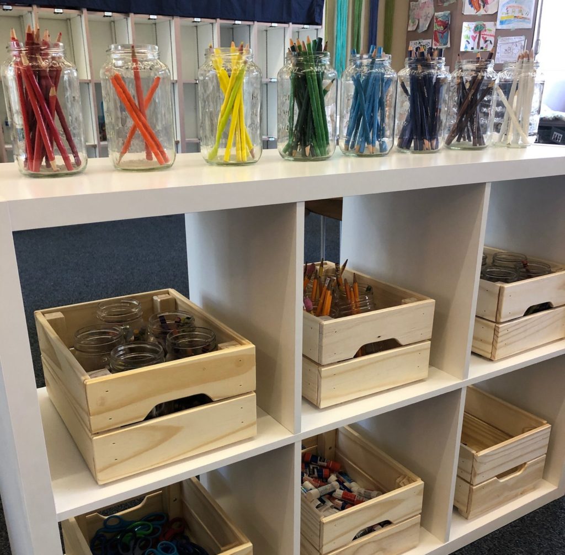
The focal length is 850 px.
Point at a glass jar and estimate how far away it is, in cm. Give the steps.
Position in the image: (138, 106)
Endpoints: (131, 44), (145, 168)
Size in the image = sqrt((145 - 131)^2 + (168 - 44)^2) = 125 px
Actual size ≈ 18.0 cm
Distance = focal length * actual size / size in the image = 850 * 18.0 / 125 = 122.4 cm
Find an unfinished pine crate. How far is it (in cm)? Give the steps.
Position in the image: (147, 388)
Endpoints: (45, 380), (255, 405)
Size in the image = sqrt((255 - 45)^2 + (405 - 380)^2) = 211 px
Actual size ≈ 29.7 cm
Distance = focal length * actual size / size in the image = 850 * 29.7 / 211 = 119.6 cm
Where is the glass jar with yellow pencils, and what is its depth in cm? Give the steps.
Position in the image: (230, 107)
Endpoints: (232, 42), (232, 163)
Size in the image = 163 - 42 = 121 px
Actual size ≈ 18.3 cm
Distance = focal length * actual size / size in the image = 850 * 18.3 / 121 = 128.6 cm
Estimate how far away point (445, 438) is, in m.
1.53
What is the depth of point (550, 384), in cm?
174.2
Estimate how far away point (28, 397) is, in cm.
106.8
